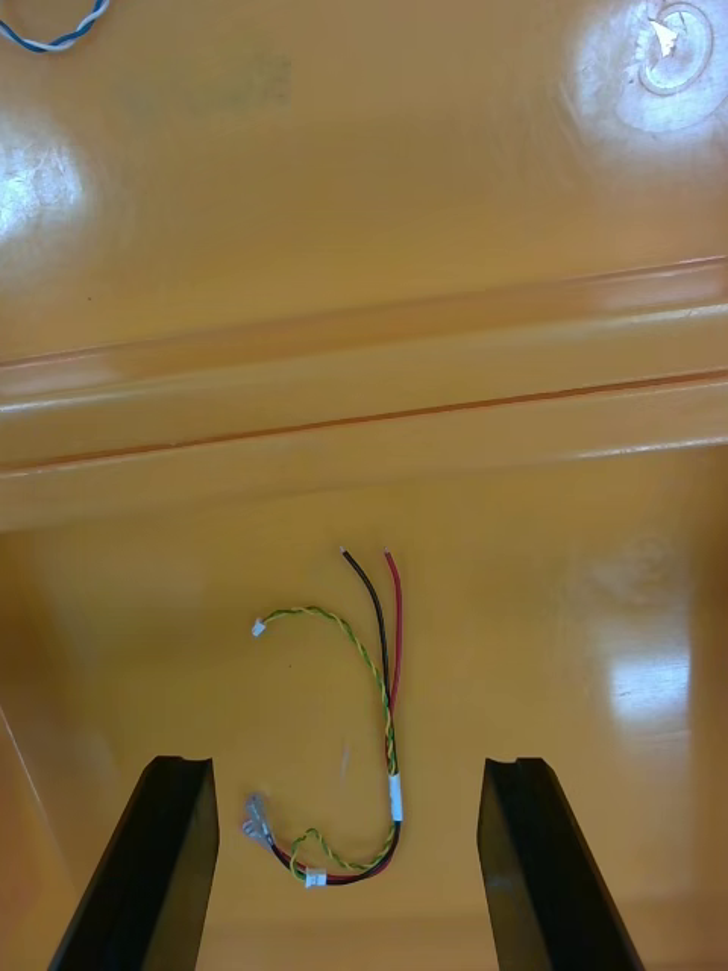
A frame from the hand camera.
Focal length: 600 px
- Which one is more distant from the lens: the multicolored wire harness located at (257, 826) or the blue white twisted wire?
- The multicolored wire harness.
